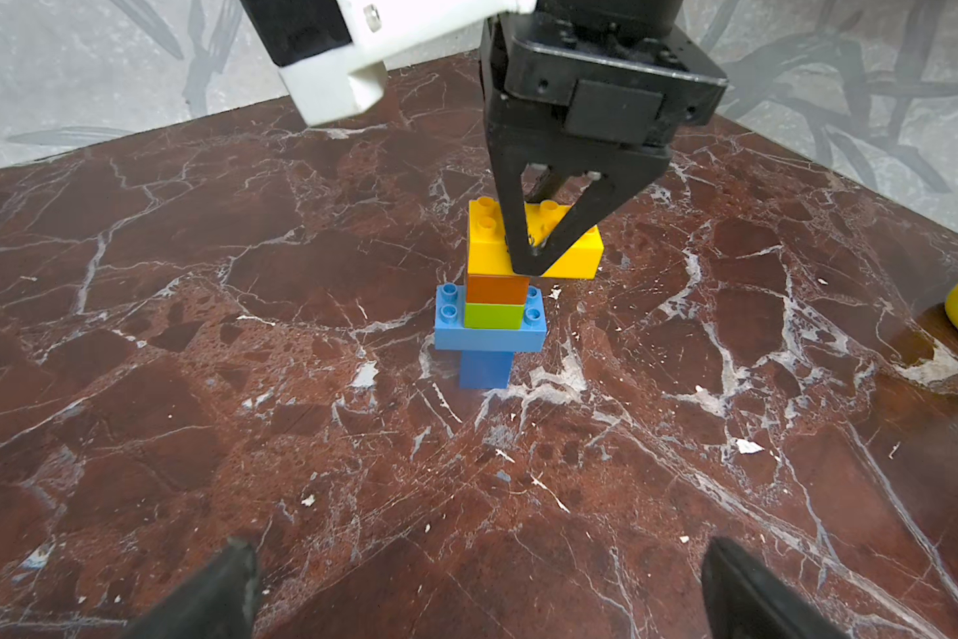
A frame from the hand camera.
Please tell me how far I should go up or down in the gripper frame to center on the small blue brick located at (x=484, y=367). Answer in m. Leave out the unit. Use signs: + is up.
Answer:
-0.069
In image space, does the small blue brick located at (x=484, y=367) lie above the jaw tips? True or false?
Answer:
true
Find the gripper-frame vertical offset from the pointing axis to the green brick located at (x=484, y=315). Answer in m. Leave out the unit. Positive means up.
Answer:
-0.024
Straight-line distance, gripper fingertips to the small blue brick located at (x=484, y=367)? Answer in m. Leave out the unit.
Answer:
0.186
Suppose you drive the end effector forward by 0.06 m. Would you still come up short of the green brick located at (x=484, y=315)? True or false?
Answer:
true
